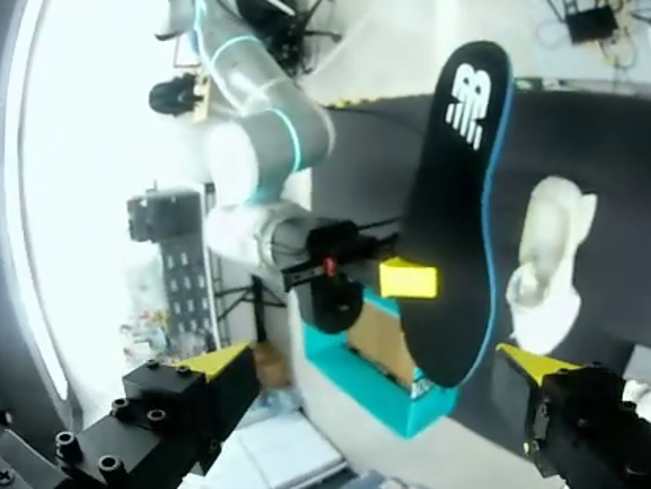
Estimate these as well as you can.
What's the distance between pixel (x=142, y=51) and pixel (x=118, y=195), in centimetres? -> Around 130.6cm.
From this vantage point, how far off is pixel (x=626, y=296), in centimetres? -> Around 33.6cm.
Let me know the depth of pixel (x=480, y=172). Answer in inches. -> Around 7.1in.
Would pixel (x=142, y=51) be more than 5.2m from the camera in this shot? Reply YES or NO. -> NO.
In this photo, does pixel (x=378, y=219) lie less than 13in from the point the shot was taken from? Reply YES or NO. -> NO.
